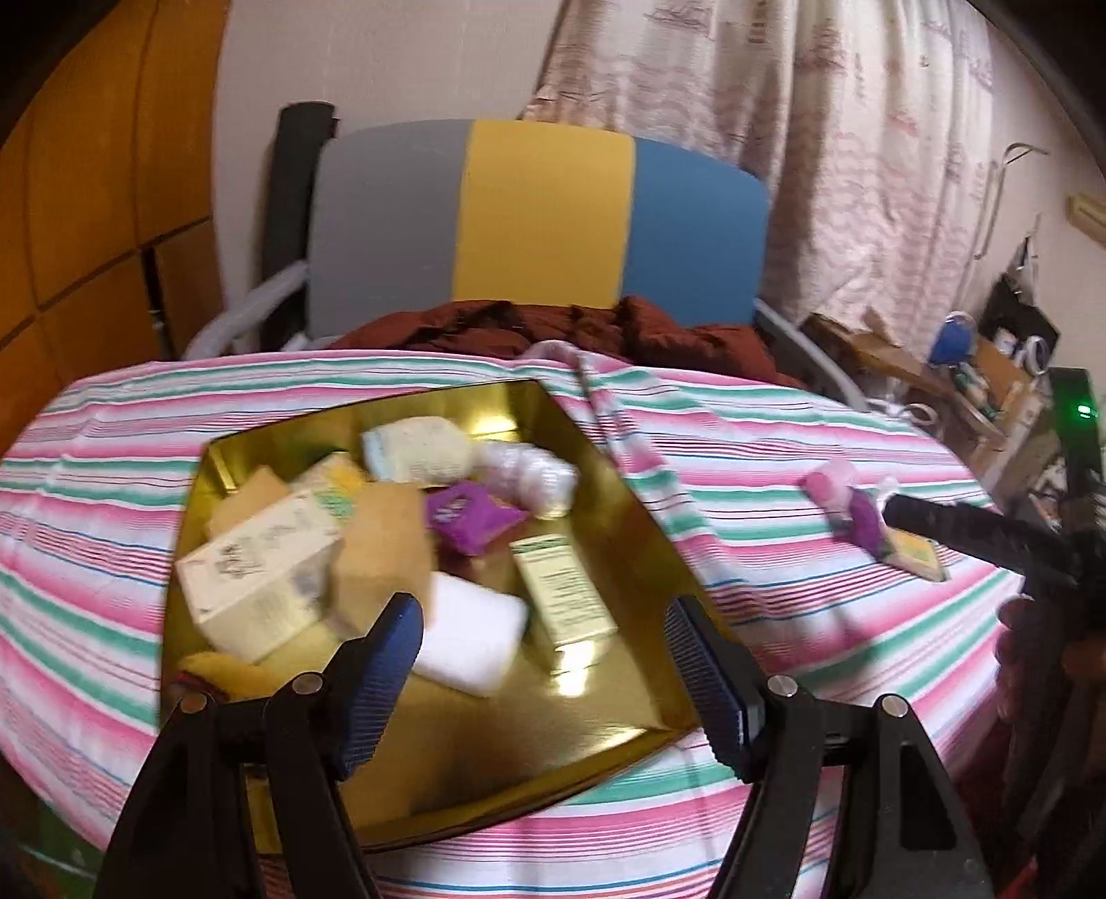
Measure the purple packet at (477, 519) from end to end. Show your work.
Actual size ≈ 4.5 cm
Edge pixels: (450, 486), (493, 539)
Size in the image = √((493 − 450)² + (539 − 486)²) = 68 px
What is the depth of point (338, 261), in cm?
83.6
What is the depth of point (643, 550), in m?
0.254
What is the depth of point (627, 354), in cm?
76.4
